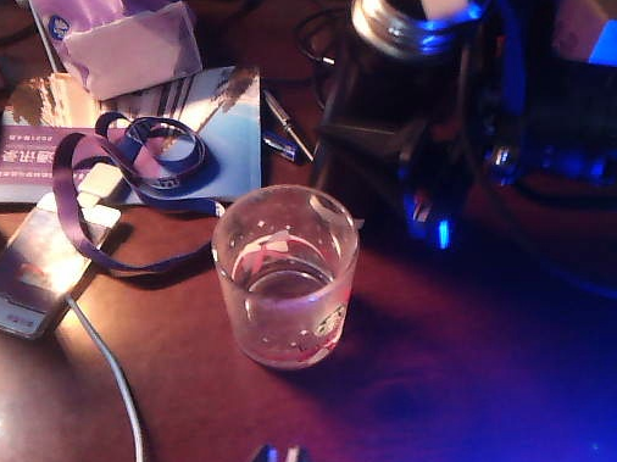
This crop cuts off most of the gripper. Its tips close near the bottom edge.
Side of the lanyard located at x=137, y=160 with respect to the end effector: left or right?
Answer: Hmm, left.
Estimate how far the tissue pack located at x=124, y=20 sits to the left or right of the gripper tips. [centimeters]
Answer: Estimate: 15.5 cm left.
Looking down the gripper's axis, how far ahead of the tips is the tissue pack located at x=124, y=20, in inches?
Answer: 15.1 in or so.
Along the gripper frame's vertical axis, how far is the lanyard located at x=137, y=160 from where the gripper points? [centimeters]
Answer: You'd move 7.8 cm down.
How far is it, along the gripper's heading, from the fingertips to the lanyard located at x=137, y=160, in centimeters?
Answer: Around 33.5 cm forward.
